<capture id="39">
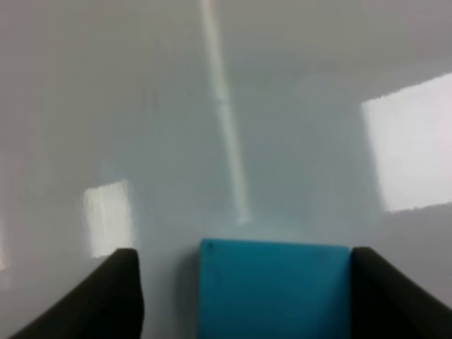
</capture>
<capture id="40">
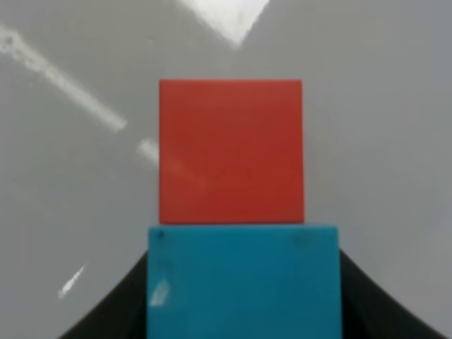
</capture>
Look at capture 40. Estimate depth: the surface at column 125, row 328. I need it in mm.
104mm.
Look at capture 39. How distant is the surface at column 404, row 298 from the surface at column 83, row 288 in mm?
68mm.
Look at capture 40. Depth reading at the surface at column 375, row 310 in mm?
105mm.
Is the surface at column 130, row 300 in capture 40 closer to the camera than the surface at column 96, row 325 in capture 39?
No.
